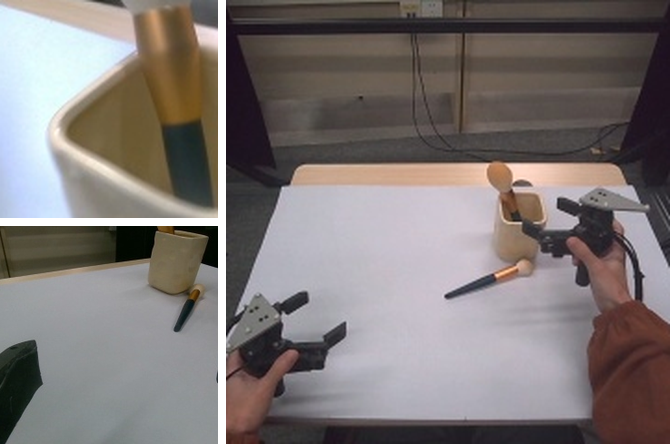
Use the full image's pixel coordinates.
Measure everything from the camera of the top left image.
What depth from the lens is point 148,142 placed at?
0.658ft

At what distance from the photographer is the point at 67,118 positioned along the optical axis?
15.1cm

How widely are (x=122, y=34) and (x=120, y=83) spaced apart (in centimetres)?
30.7

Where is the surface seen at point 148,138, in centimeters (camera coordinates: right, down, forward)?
(2.0, 1.4, 20.0)

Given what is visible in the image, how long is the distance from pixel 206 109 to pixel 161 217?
81mm

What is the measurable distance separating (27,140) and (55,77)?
8.6cm

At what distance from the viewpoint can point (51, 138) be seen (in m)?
0.142

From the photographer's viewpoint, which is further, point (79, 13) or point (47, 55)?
point (79, 13)

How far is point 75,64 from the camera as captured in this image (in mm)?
393

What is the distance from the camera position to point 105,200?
13.1 centimetres

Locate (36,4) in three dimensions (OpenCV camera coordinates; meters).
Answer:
(-0.106, -0.154, 0.593)

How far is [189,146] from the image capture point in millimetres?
161

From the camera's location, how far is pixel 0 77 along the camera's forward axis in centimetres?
39.8

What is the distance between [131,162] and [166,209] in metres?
0.083

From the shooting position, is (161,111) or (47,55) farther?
(47,55)

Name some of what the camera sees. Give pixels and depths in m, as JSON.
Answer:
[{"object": "brush", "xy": [162, 32], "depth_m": 0.154}]

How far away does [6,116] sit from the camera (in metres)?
0.344
